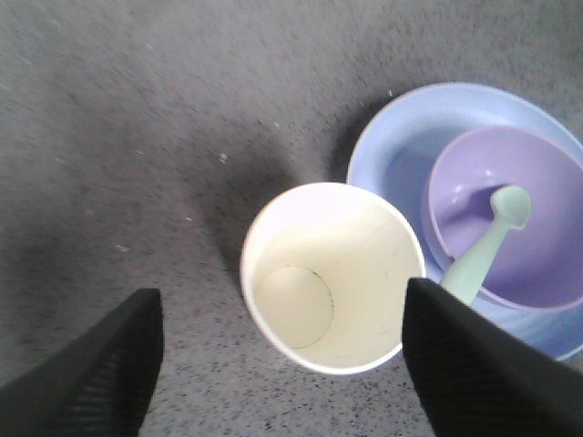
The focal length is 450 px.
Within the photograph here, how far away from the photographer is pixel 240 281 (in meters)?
0.322

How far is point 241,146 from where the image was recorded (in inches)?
14.31

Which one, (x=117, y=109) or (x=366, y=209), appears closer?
(x=366, y=209)

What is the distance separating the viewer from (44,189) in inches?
12.99

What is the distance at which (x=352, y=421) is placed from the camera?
0.298m

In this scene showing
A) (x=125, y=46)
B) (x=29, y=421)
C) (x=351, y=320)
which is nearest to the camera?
(x=29, y=421)

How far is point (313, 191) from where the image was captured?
0.223 metres

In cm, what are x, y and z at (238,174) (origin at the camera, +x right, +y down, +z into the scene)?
(-3.5, -1.9, 35.4)

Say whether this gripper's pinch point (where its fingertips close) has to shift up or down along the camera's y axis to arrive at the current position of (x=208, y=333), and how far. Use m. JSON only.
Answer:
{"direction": "down", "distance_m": 0.062}

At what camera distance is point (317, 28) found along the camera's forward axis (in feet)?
1.372

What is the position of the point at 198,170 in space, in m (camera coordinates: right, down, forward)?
(-0.066, -0.022, 0.351)

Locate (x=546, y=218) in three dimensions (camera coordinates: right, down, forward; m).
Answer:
(0.205, 0.015, 0.351)

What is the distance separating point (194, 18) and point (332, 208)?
0.258 metres

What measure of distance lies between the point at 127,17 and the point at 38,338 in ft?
0.885

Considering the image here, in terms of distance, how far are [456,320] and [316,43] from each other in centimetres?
36.0

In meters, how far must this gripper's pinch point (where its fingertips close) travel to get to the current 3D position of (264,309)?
0.194

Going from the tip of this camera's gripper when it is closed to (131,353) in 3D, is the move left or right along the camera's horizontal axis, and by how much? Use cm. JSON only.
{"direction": "left", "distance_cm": 3.2}

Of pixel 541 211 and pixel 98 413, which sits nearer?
pixel 98 413

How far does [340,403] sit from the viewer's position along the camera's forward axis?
30.1 centimetres

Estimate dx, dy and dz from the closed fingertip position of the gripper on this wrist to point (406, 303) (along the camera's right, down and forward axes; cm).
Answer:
(3.2, -0.3, -0.3)

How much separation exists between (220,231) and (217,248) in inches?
0.54

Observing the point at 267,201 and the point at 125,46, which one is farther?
the point at 125,46

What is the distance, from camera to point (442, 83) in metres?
0.419

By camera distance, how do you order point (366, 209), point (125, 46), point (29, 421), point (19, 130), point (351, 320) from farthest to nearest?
point (125, 46)
point (19, 130)
point (351, 320)
point (366, 209)
point (29, 421)

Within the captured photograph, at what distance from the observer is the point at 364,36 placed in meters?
0.424

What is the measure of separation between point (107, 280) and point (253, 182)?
12.7 cm

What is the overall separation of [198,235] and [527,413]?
0.284 meters
